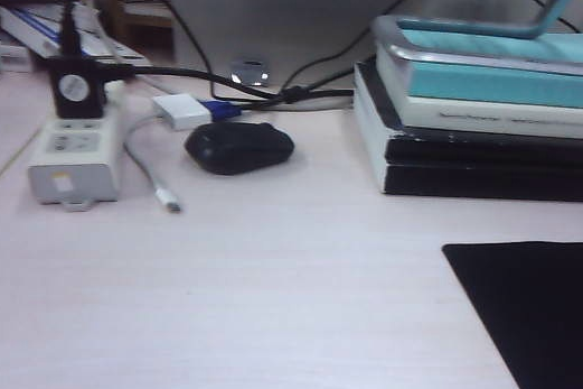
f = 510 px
Of two statements, 'the white power strip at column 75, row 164 is left of the centre' and 'the white power strip is right of the centre', which is true, the first or the second?
=> The first.
Would a coin placed midway between the white power strip and the black mouse be on the left of the black mouse in the photo?
=> Yes.
